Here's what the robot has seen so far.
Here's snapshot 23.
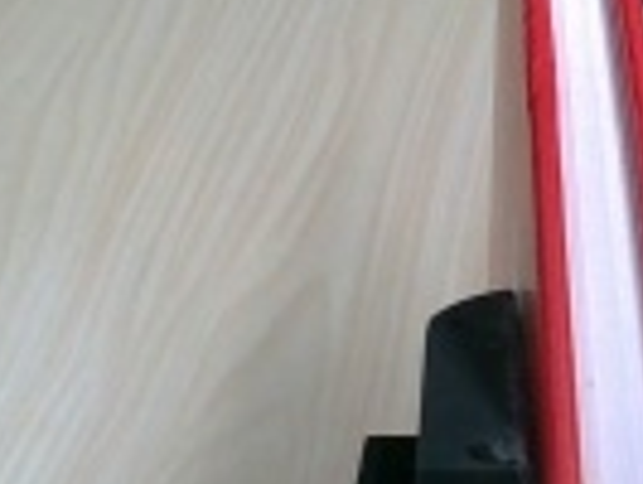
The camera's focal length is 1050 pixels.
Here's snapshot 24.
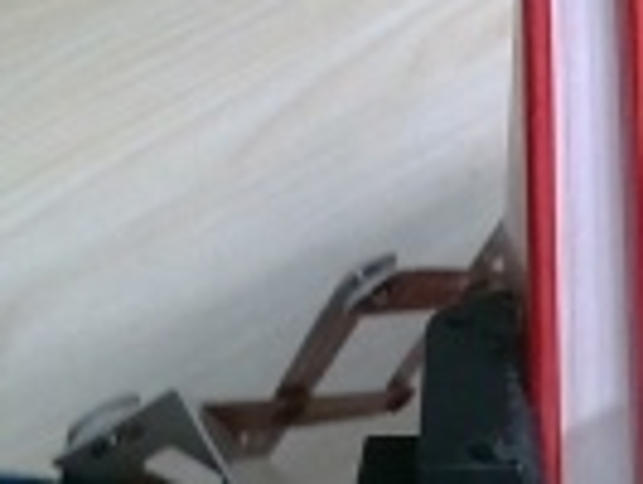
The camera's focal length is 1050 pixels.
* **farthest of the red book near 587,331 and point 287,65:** Point 287,65
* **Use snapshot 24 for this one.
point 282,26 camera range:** 37 cm
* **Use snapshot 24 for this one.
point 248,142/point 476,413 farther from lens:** Point 248,142
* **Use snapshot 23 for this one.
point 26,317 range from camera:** 38 cm
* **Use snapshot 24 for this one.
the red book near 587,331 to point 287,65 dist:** 29 cm
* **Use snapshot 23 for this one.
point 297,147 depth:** 44 cm
